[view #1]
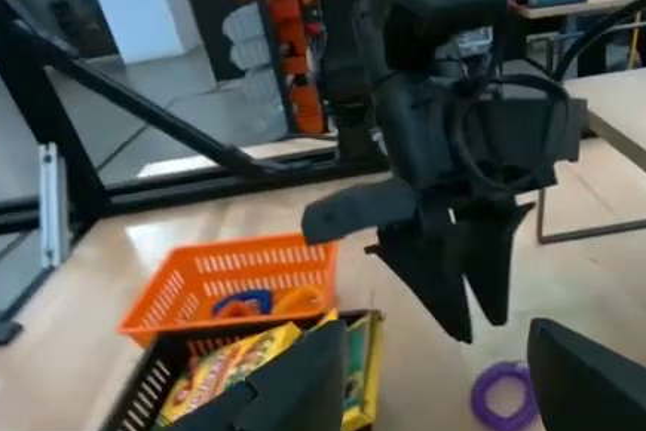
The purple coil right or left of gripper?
right

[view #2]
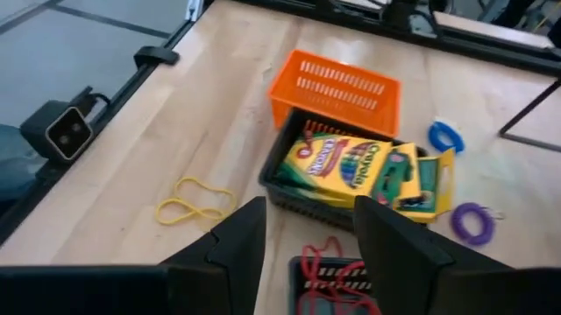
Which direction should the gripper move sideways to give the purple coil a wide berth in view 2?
left

